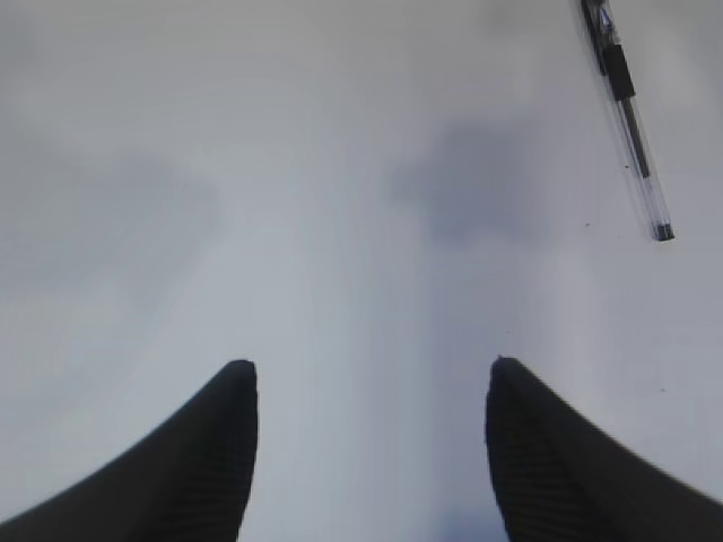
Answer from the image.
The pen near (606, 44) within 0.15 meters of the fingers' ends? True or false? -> False
